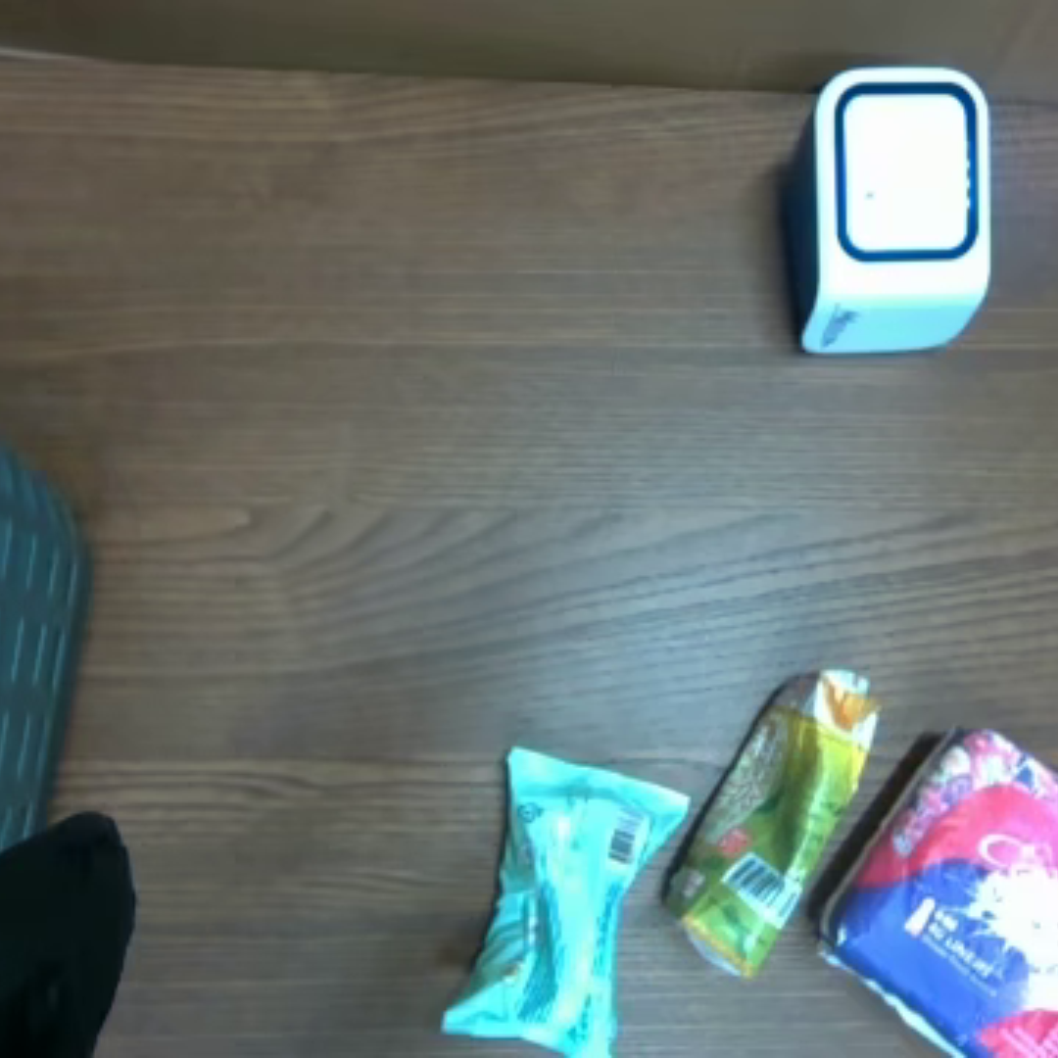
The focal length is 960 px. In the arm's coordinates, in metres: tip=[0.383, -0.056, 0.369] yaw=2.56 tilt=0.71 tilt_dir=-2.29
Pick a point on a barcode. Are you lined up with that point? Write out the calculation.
Barcode: at (750, 880)
Spot straight below the gripper: (522, 790)
Gap right in the picture ~ 0.097 m
Gap up in the picture ~ -0.036 m
Picture right, in the arm's axes = (cos(yaw), sin(yaw)) = (cos(2.56), sin(2.56)) = (-0.836, 0.549)
Picture up, in the arm's axes = (-sin(yaw), cos(yaw)) = (-0.549, -0.836)
Move = gap right * picture right + gap up * picture up = 0.097 * (-0.836, 0.549) + (-0.036) * (-0.549, -0.836) = (-0.061, 0.083) m
Target = tip + move = (0.383, -0.056) + (-0.061, 0.083) = (0.322, 0.027) m
Distance to move = sqrt((-0.061)**2 + 0.083**2) = 0.103 m
Lined up (within 0.02 m)? 0.103 >= 0.02, so no
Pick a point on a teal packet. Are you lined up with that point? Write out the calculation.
Teal packet: at (595, 821)
Spot straight below the gripper: (522, 790)
Gap right in the picture ~ 0.033 m
Gap up in the picture ~ -0.013 m
Picture right, in the arm's axes = (cos(yaw), sin(yaw)) = (cos(2.56), sin(2.56)) = (-0.836, 0.549)
Picture up, in the arm's axes = (-sin(yaw), cos(yaw)) = (-0.549, -0.836)
Move = gap right * picture right + gap up * picture up = 0.033 * (-0.836, 0.549) + (-0.013) * (-0.549, -0.836) = (-0.020, 0.029) m
Target = tip + move = (0.383, -0.056) + (-0.020, 0.029) = (0.363, -0.027) m
Distance to move = sqrt((-0.020)**2 + 0.029**2) = 0.035 m
Lined up (within 0.02 m)? 0.035 >= 0.02, so no
